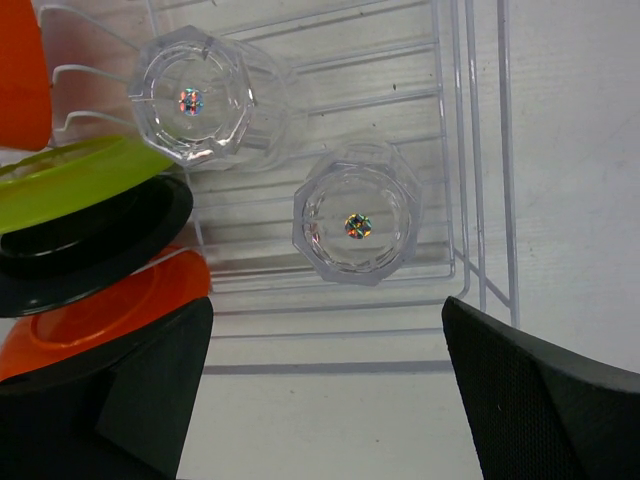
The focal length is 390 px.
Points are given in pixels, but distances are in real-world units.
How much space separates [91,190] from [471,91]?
246 mm

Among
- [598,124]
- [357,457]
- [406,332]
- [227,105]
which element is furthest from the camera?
[357,457]

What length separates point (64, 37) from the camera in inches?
11.98

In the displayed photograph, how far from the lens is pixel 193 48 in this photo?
18.4 cm

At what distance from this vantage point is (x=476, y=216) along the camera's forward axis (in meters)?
0.294

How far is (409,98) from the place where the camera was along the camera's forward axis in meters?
0.278

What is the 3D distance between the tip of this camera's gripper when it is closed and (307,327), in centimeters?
20.5

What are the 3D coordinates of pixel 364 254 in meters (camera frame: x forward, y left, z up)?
(0.202, -0.019, -0.004)

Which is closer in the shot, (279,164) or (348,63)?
(348,63)

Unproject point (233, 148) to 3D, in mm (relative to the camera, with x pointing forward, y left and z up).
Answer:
(197, 48, 49)

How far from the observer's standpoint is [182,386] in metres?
0.119

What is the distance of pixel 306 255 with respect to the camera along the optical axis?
0.203 metres

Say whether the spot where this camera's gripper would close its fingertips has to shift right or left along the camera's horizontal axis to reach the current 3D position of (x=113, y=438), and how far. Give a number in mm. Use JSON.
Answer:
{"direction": "left", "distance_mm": 44}

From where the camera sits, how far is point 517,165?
28.0 cm

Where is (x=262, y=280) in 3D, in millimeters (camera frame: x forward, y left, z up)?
(339, 56, -29)

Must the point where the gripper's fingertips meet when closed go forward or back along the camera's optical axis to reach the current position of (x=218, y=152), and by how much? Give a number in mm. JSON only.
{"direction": "forward", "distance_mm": 48}

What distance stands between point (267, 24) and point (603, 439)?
0.300 metres

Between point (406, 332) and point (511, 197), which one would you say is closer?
point (511, 197)

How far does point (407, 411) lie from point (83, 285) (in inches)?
11.06

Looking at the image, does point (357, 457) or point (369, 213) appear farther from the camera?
point (357, 457)

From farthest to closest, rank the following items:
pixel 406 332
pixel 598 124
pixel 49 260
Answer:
pixel 406 332 > pixel 598 124 > pixel 49 260

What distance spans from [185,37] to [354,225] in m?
0.119

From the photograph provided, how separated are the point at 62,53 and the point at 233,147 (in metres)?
0.223

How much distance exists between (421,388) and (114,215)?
279 mm

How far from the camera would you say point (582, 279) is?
11.65 inches

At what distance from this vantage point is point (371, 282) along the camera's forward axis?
20.3 cm

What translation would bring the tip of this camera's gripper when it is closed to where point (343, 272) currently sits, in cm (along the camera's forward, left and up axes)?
(5.3, -0.9, 0.4)
